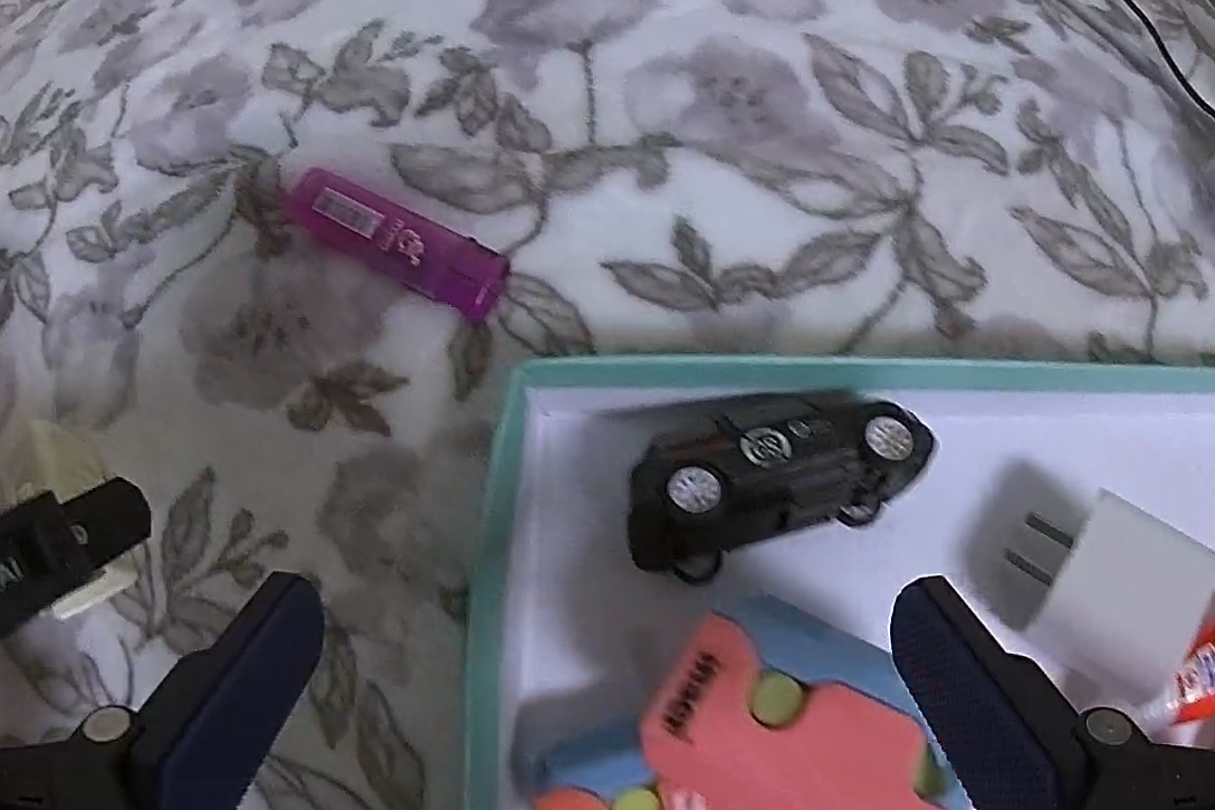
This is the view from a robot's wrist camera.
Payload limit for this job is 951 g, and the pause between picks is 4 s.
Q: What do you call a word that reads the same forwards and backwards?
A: A palindrome
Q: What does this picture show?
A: It shows a gripper over a shallow box of small items, with a bright pink object lying on the flowery fabric outside it.
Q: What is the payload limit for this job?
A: 951 g
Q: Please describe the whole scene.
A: A floral fabric in white, grey and muted purple covers the surface, and a shallow tray with a green-blue edge sits on it. Inside are a dark toy vehicle, a white charger with two prongs, and some red and blue pieces. A magenta item lies outside the tray, and dark gripper fingers reach in from the bottom.
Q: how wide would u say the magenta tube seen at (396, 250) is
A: approximately 0.8 inches
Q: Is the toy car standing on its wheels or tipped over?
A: It is tipped over on its side.
